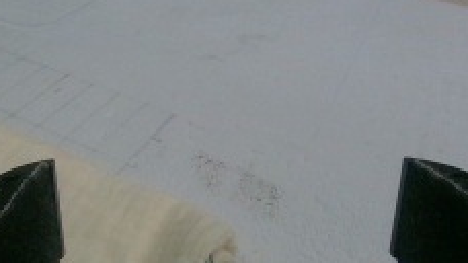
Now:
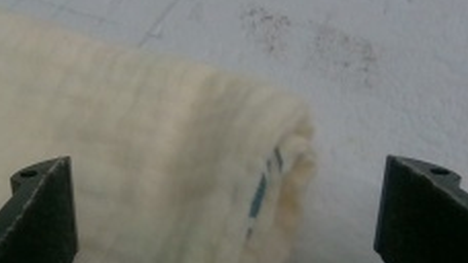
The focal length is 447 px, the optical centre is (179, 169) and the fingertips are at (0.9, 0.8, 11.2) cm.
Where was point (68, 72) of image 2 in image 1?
[80, 191]
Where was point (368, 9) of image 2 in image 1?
[277, 163]
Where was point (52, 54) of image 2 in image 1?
[71, 177]
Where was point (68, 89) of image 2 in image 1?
[79, 202]
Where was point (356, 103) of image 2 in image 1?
[261, 227]
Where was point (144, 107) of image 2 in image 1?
[130, 220]
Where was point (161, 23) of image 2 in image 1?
[136, 157]
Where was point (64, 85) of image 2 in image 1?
[76, 199]
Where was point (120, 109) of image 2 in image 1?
[114, 220]
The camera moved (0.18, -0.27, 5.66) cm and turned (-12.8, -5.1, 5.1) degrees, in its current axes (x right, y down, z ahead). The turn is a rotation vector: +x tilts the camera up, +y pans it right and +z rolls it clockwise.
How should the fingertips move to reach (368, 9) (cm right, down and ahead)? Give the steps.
Same point in image 1: (277, 163)
Lens distortion: small
Corrected for the turn = (277, 163) rotated by (12.8, 5.1, -5.1) degrees = (318, 49)
Shift in x = 318 - 368 = -50 px
Pixels from centre = 318 - 179 = 139 px
Depth = (focal length * move right - pixels from centre * move ahead) / shift = (447 * 0.18 - 139 * 5.66) / (-50) = (80.46 - 786.74) / (-50) = -706.28 / (-50) = 14.1 cm
Right of the camera = (x - centre x) * depth / focal length = (368 - 179) * 14.1 / 447 = 6.0 cm
Down from the camera = (y - centre y) * depth / focal length = (9 - 169) * 14.1 / 447 = -5.0 cm
From the fingertips = (right, down, depth) - fingertips = (6.0, -5.0, 14.1) - (0.9, 0.8, 11.2) = (5.1, -5.8, 2.9) cm
Between the fingers? no
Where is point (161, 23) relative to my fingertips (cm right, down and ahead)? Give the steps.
Same point in image 1: (136, 157)
Lens distortion: small
Corrected for the turn = (136, 157) rotated by (12.8, 5.1, -5.1) degrees = (170, 57)
Shift in y = 57 - 23 = 34 px
Pixels from centre = 57 - 169 = -112 px
Depth = (focal length * move down - pixels from centre * move ahead) / shift = (447 * (-0.27) - (-112) * 5.66) / 34 = (-120.69 - (-633.92)) / 34 = 513.23 / 34 = 15.1 cm
Right of the camera = (x - centre x) * depth / focal length = (161 - 179) * 15.1 / 447 = -0.6 cm
Down from the camera = (y - centre y) * depth / focal length = (23 - 169) * 15.1 / 447 = -4.9 cm
From the fingertips = (right, down, depth) - fingertips = (-0.6, -4.9, 15.1) - (0.9, 0.8, 11.2) = (-1.5, -5.7, 3.9) cm
Between the fingers? no
